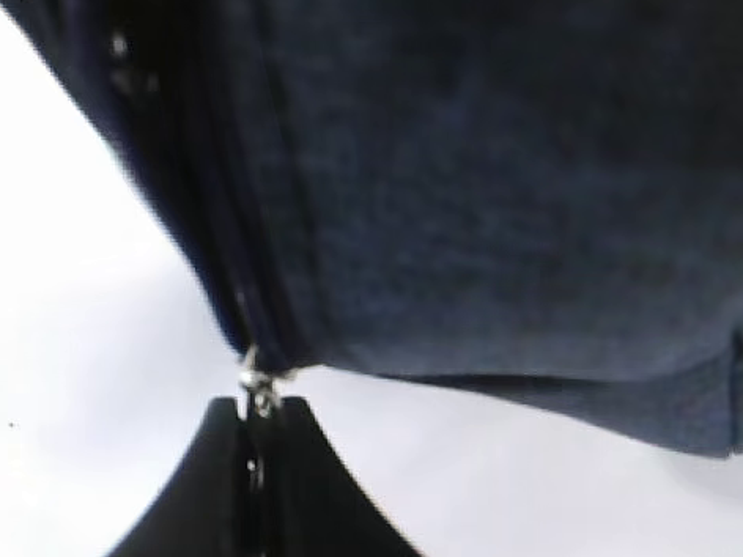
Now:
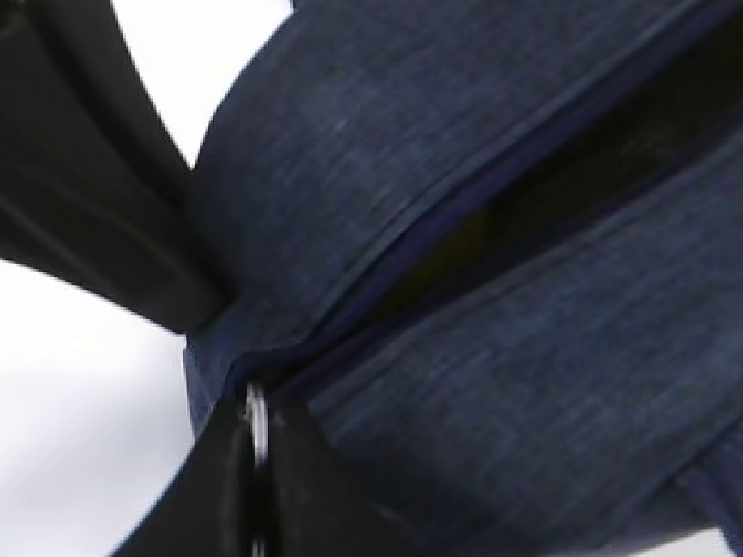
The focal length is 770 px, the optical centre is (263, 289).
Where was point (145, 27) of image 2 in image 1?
out of view
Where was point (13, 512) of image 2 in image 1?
[88, 505]
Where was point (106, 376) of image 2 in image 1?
[169, 301]
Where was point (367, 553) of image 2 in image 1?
on the gripper
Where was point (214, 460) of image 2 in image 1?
on the gripper
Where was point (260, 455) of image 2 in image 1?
on the gripper
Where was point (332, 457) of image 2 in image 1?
on the gripper
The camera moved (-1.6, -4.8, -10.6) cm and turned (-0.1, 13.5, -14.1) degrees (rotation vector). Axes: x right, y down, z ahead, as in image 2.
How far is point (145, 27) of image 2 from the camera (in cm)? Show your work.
Match in image 1: out of view, so can't triangulate
Estimated depth ~ 38.9 cm
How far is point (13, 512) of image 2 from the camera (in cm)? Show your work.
Match in image 1: (88, 505)
Lens distortion: small
With the camera's turn undone = (88, 505) rotated by (0.1, -13.5, 14.1) degrees = (-170, 447)
Parallax in x = -170 - 13 = -183 px
Pixels from centre = -170 - 263 = -433 px
Depth = (focal length * move right - pixels from centre * move ahead) / parallax = (770 * (-1.6) - (-433) * (-10.6)) / (-183) = (-1232 - 4589.8) / (-183) = -5821.8 / (-183) = 31.8 cm
